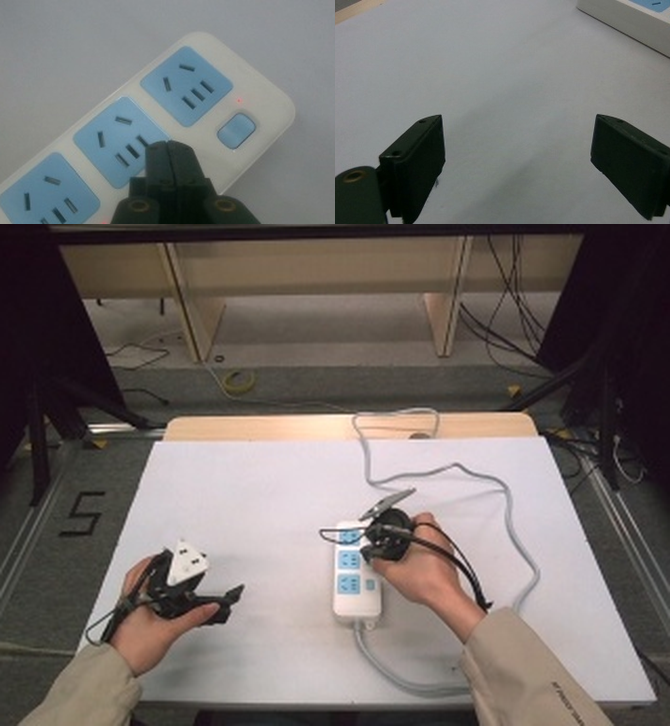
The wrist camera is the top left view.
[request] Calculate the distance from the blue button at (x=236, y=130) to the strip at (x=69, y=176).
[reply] 7.8 centimeters.
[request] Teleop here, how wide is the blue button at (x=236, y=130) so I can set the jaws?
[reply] 1.1 centimeters.
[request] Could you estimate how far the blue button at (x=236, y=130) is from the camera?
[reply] 12.1 centimeters.
